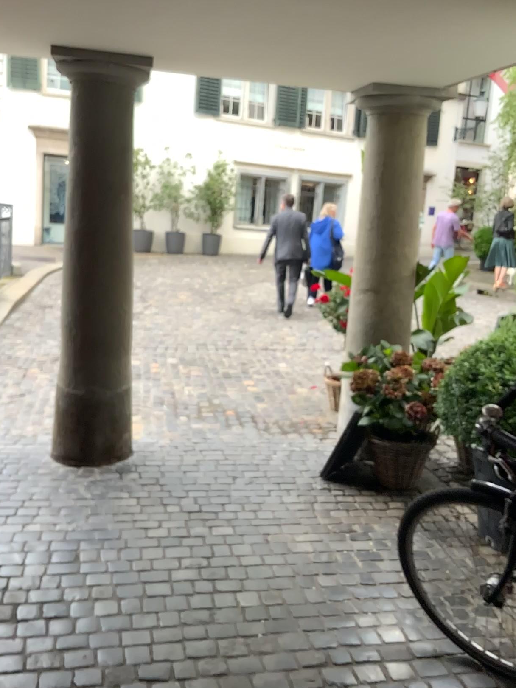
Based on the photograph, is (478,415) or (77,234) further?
(77,234)

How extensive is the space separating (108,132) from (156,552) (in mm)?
2128

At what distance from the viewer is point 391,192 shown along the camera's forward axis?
3.88 meters

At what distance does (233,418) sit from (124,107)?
2161 mm

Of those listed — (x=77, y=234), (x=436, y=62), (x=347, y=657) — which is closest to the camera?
(x=347, y=657)

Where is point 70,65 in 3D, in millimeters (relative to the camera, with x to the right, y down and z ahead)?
(-956, -1420, 3441)

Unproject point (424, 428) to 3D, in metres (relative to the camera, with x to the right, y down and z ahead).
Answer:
(0.87, 0.44, 3.58)

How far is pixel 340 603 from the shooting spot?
8.41ft

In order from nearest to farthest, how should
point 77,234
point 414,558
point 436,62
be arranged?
point 414,558, point 436,62, point 77,234

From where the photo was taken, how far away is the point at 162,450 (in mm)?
4071

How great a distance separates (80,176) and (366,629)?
258 cm

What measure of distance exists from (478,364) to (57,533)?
6.40ft

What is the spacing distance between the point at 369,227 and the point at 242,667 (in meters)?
2.56

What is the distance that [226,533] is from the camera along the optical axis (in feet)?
10.0

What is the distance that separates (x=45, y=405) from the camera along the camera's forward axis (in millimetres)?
4690

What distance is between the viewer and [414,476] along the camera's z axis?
3.75 m

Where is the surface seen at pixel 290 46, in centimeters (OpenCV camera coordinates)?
(14, -133, 301)

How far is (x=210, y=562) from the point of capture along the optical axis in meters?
2.79

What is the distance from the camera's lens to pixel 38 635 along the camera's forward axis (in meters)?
2.26

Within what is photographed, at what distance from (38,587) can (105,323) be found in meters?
1.56

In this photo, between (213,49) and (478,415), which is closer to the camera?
(478,415)

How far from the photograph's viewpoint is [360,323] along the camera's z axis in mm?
4053

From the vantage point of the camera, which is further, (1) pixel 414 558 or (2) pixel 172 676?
(1) pixel 414 558
